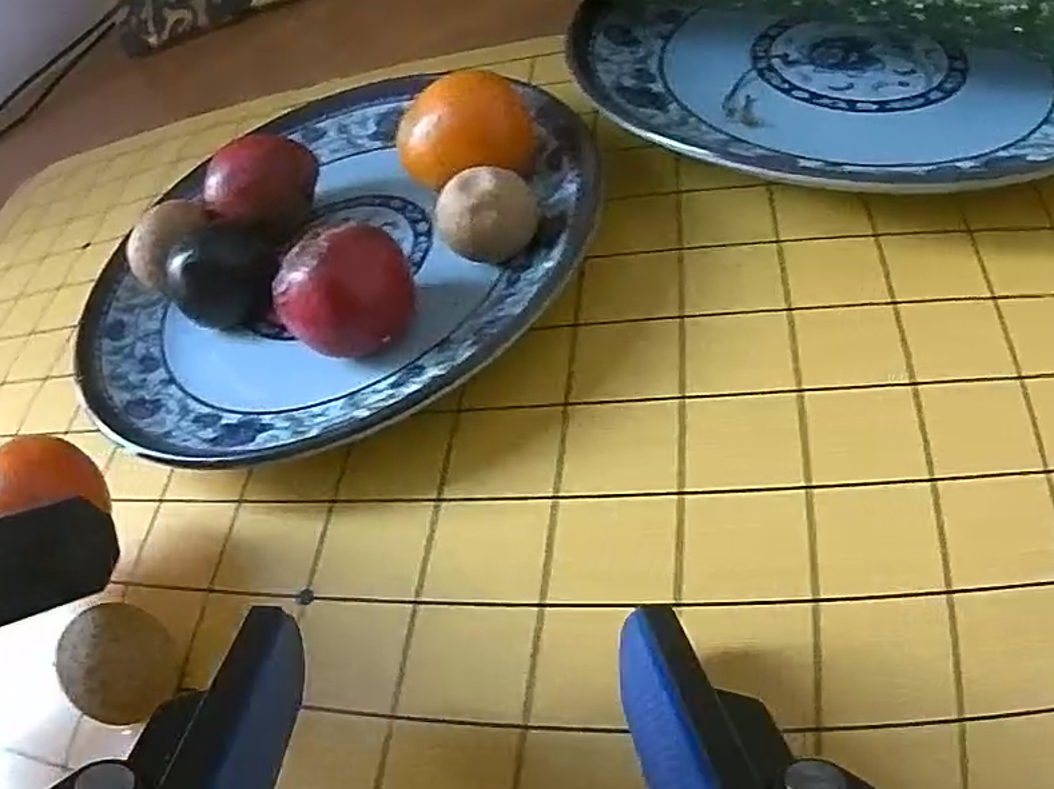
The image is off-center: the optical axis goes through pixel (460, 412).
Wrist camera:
<question>What is the position of the wrinkled red apple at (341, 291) expressed in the camera frame? Axes: x right, y down, z forward. Answer in centimetres.</question>
<answer>(-2.6, -2.6, 17.1)</answer>
